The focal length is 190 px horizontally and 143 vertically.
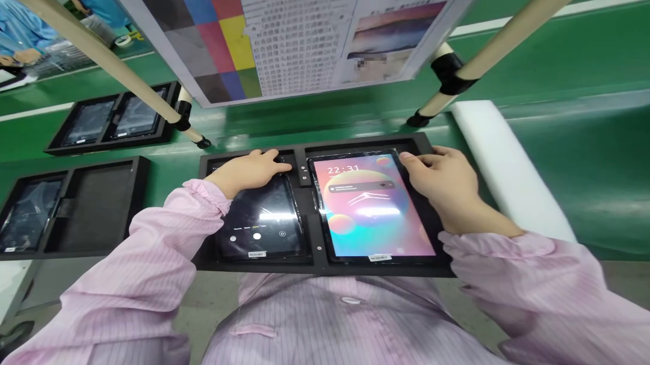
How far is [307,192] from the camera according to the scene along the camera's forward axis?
0.370 m

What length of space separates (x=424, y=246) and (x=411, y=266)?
45mm

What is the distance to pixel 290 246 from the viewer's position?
0.329 metres

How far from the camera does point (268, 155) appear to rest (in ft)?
1.032

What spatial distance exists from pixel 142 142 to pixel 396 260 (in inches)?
26.49

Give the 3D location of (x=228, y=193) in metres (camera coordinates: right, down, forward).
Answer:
(-0.130, 0.022, 0.238)

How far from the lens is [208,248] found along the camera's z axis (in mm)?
312

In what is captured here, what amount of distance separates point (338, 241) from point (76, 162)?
76.1 centimetres

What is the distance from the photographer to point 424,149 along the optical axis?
16.00 inches

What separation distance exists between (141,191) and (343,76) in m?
0.505

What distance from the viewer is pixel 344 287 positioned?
0.305 metres

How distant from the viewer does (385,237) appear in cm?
36.2

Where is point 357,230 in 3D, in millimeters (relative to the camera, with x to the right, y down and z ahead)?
(45, 105, 357)

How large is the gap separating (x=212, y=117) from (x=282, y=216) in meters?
0.416

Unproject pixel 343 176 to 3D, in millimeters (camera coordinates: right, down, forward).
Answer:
(28, -17, 383)

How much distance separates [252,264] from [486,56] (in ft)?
1.619

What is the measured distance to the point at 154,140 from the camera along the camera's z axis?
0.386m

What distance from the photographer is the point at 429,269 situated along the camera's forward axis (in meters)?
0.367
